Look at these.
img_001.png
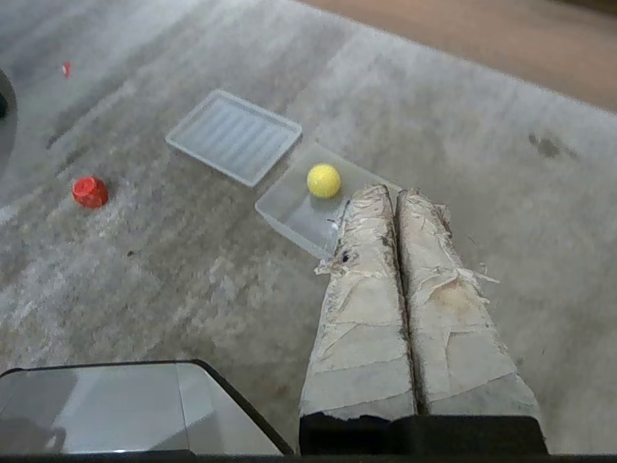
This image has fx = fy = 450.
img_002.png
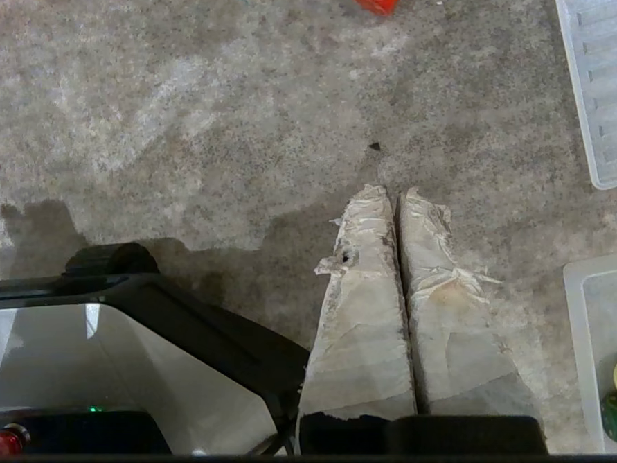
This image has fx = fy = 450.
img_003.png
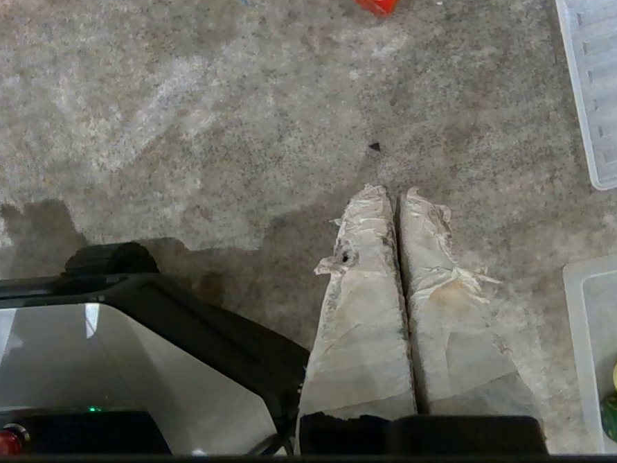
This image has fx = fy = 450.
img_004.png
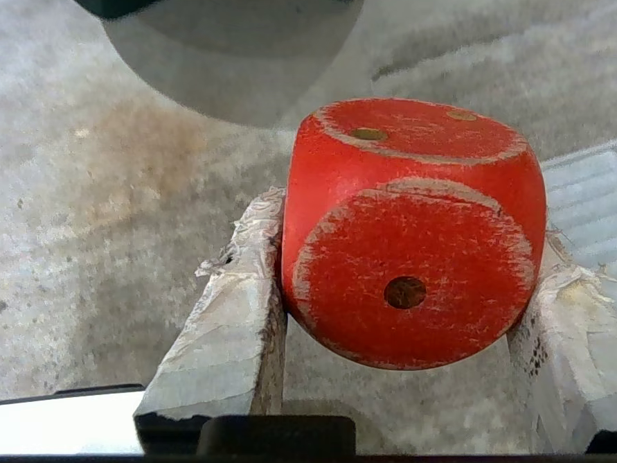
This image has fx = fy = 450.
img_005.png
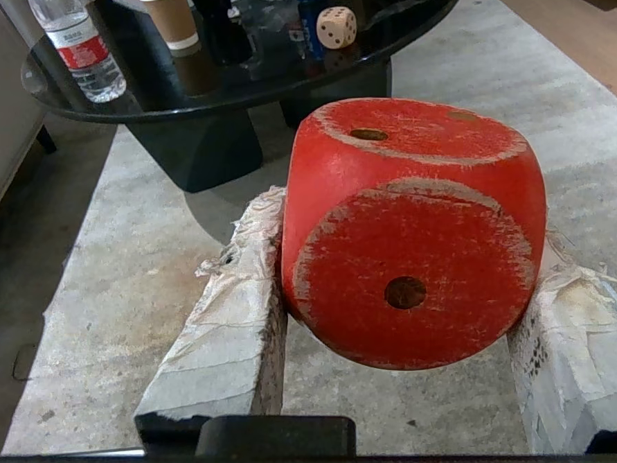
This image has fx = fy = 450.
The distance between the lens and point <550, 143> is 108.0cm.
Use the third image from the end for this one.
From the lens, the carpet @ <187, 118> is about 57.8cm away.
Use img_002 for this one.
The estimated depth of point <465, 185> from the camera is 53.6cm.
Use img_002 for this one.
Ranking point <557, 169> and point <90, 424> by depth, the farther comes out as point <557, 169>.
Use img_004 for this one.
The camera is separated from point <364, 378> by 63.9cm.
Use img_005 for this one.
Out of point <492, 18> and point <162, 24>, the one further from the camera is point <492, 18>.
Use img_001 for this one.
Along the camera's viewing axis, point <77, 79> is 122.9cm out.
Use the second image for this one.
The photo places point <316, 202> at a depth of 57.3cm.
